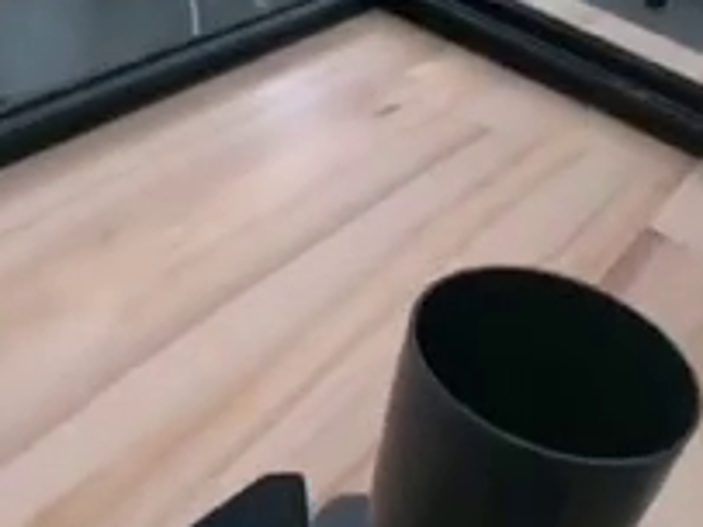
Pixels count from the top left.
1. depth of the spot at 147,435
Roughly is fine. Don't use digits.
forty-one centimetres
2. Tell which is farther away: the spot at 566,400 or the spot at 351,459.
the spot at 351,459
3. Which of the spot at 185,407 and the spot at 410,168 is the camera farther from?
the spot at 410,168
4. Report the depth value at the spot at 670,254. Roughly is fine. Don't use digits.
sixty-one centimetres
